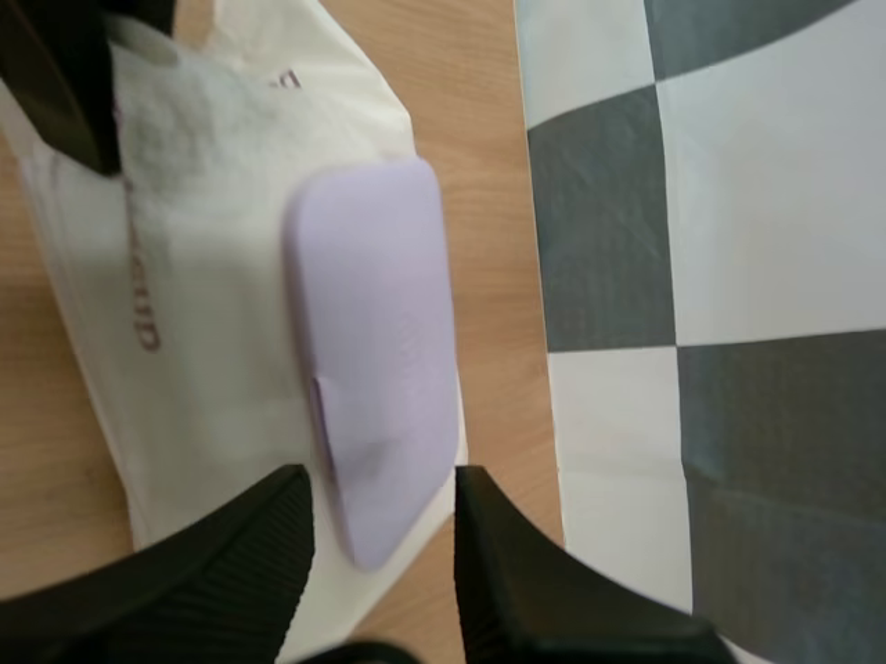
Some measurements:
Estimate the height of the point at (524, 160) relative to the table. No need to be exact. 0 millimeters
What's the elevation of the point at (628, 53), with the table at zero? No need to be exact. 72 millimeters
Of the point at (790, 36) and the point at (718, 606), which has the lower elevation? The point at (718, 606)
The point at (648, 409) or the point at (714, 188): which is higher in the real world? The point at (714, 188)
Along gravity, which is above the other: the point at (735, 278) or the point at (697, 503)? The point at (735, 278)
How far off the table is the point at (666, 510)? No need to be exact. 74 millimeters
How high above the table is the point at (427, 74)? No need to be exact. 0 millimeters
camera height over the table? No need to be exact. 221 millimeters
